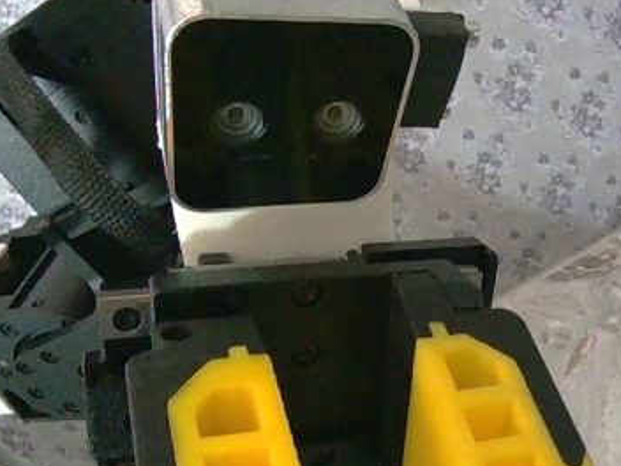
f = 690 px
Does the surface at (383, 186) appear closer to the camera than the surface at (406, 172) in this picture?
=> yes
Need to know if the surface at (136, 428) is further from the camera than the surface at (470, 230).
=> no
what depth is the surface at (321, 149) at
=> 14.3 cm
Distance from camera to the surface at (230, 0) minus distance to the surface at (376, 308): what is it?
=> -3.7 cm
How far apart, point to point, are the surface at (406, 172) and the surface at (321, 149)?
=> 54.4 cm
